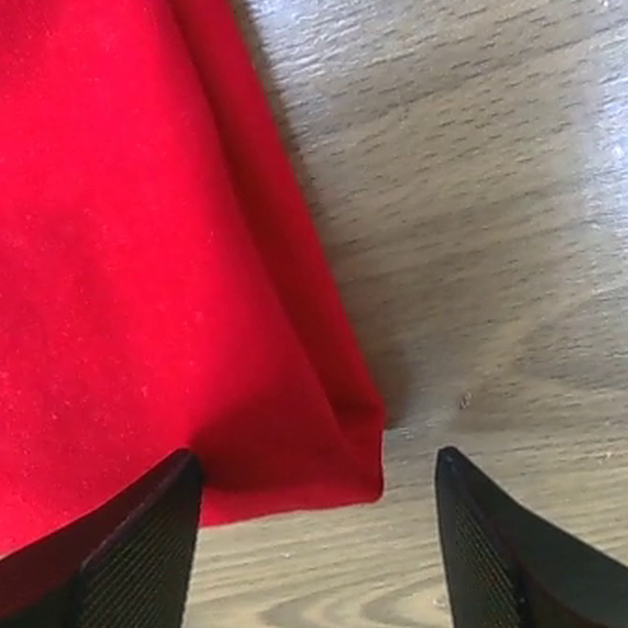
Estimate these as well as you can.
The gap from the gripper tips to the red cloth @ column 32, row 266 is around seven centimetres.
